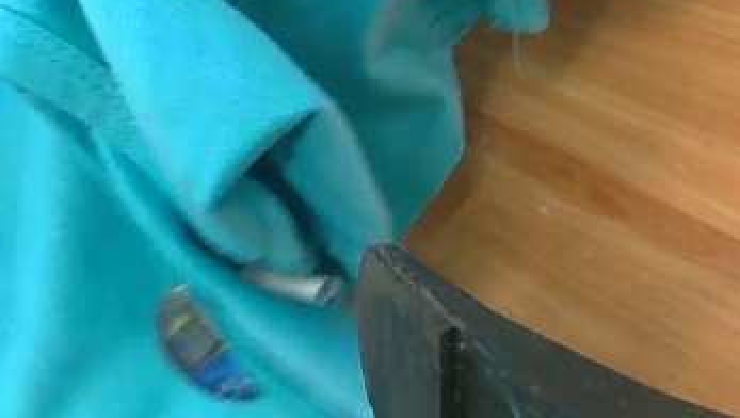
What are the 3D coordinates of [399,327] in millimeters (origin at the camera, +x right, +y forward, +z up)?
(3, 122, -15)

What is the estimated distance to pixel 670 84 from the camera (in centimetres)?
33.9

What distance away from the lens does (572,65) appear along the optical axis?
355 millimetres

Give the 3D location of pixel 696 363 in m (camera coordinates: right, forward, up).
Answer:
(0.095, 0.303, -0.045)

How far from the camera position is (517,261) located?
33.4 centimetres

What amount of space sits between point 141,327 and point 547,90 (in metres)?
0.175

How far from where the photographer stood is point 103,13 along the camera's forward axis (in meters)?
0.166

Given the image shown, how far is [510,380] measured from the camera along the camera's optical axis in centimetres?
9.1

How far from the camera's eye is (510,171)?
347 mm

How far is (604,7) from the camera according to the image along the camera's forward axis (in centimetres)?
35.9

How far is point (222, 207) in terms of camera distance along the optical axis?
0.551ft

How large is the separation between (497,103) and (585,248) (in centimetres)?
6.6

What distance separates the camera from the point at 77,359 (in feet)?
1.122

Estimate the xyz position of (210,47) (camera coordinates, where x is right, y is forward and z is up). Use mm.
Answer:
(-29, 162, 29)
